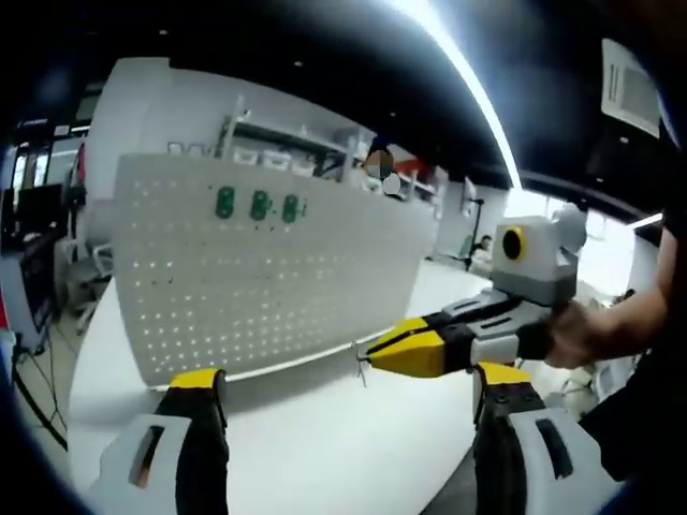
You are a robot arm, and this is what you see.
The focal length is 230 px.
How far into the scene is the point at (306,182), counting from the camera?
Depth: 343 millimetres.
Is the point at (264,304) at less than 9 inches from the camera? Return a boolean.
false
